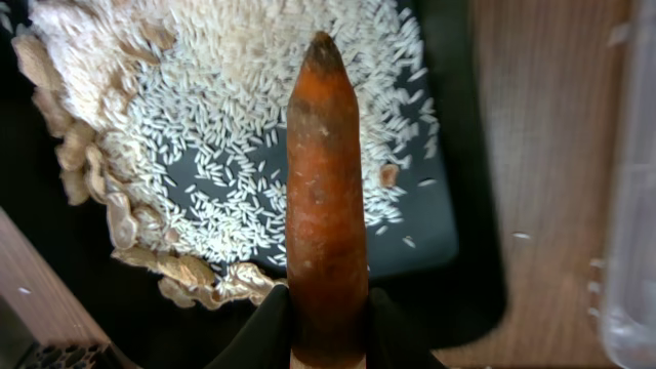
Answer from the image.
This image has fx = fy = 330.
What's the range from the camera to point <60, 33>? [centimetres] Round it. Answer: 13 centimetres.
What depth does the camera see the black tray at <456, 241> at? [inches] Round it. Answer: The camera is 6 inches from the black tray at <456, 241>.
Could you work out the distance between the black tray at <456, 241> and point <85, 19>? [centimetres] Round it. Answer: Looks like 19 centimetres.
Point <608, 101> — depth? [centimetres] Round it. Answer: About 13 centimetres from the camera.
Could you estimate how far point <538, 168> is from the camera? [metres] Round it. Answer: 0.14 metres or so.
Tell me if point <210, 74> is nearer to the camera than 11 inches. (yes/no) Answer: Yes
